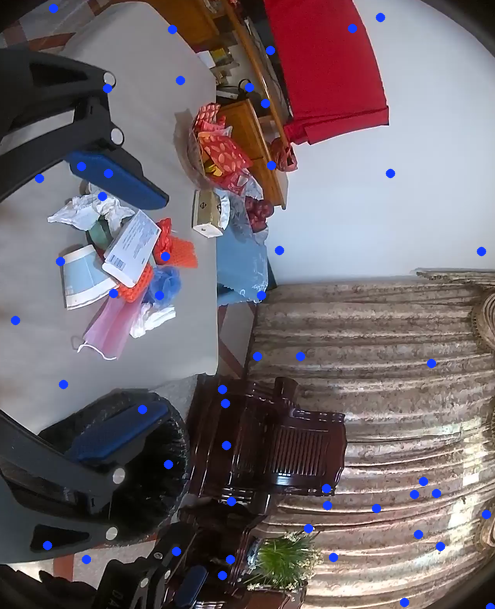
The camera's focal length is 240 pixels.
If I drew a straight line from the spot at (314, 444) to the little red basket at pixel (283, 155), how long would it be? Approx. 206 cm
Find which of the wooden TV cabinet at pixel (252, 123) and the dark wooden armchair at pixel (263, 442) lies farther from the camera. The dark wooden armchair
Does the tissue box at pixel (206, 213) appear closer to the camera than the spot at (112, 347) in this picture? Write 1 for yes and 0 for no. 0
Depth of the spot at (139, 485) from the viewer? Approx. 39 cm
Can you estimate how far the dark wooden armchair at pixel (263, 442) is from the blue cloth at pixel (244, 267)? Approx. 136 cm
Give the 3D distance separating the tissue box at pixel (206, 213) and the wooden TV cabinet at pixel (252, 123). Approx. 98 cm
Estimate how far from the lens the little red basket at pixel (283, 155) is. Approx. 131 cm
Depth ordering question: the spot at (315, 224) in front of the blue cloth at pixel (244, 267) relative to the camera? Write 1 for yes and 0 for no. 0
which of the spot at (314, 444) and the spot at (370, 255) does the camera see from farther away The spot at (370, 255)
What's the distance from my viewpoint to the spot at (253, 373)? Approx. 223 cm
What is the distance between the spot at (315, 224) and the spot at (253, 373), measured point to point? Approx. 156 cm
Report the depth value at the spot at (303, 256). Approx. 250 cm
